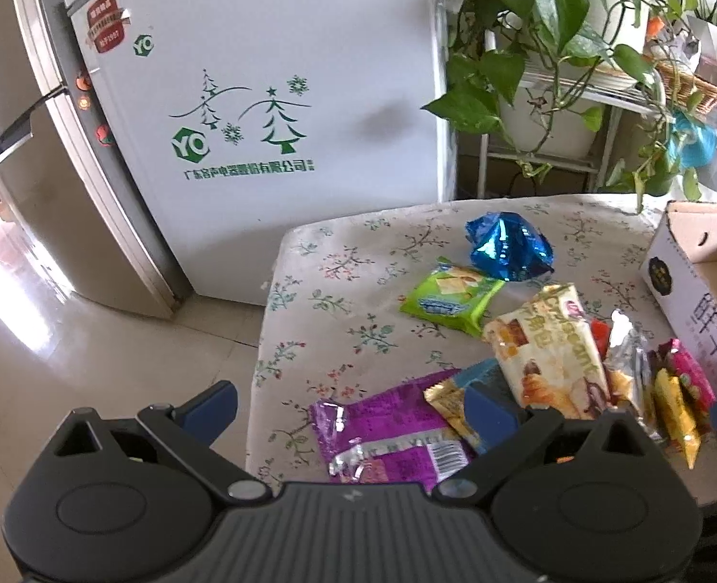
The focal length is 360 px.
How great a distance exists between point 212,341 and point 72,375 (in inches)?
17.27

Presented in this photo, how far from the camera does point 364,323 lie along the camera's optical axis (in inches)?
11.92

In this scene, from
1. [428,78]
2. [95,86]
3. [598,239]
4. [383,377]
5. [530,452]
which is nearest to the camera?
[530,452]

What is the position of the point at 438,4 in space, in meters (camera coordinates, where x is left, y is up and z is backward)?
(-0.082, 0.291, -0.269)

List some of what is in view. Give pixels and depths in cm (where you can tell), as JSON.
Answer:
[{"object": "cream croissant pack", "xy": [553, 357], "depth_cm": 18.2}, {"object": "silver fridge", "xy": [35, 193]}, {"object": "purple packet", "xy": [385, 434], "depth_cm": 19.6}, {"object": "green packet", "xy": [450, 299], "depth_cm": 28.8}, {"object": "white fridge", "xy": [270, 121], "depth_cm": 38.6}, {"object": "blue foil bag", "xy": [508, 246], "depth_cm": 28.6}]

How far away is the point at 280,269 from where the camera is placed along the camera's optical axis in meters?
0.372

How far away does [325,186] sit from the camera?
1.442ft

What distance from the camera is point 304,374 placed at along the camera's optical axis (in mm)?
273

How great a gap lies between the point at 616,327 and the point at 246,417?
554 mm

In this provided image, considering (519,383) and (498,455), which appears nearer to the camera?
(498,455)

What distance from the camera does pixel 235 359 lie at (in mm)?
646

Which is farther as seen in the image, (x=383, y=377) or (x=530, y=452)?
(x=383, y=377)

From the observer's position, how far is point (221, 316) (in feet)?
2.386

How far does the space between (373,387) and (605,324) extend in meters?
0.186

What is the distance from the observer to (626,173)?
13.70 inches

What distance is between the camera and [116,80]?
37.1cm

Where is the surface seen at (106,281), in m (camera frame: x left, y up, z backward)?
(0.591, 0.027, -0.691)

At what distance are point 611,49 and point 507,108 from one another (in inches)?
13.70
